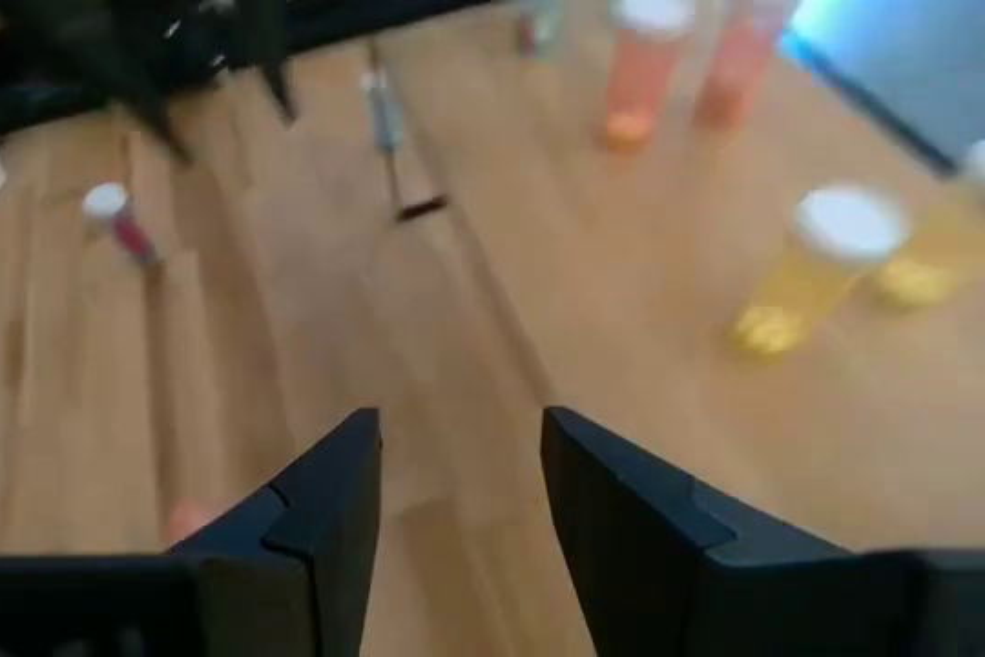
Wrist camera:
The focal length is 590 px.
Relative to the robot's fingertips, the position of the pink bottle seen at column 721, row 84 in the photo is higher.
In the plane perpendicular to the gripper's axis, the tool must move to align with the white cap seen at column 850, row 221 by 4.4 inches right and 1.0 inches up.
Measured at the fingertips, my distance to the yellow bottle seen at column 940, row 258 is 7.8 inches.
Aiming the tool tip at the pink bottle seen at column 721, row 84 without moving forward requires 5.0 inches right and 2.6 inches up.
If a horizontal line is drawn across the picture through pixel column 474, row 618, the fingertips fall above it.
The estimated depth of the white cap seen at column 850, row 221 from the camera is 6.5 inches.
